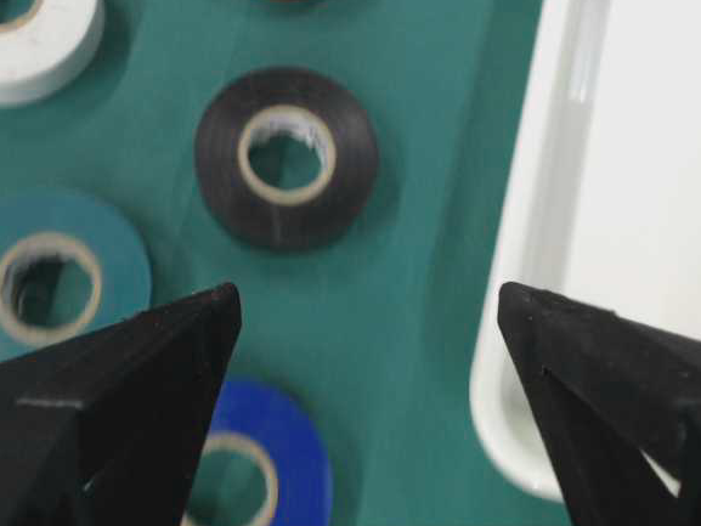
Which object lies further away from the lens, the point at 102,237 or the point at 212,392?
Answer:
point at 102,237
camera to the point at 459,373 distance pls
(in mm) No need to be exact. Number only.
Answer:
310
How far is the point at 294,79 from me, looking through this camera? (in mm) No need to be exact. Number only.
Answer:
310
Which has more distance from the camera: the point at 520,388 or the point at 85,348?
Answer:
point at 520,388
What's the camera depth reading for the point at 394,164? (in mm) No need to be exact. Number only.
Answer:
327
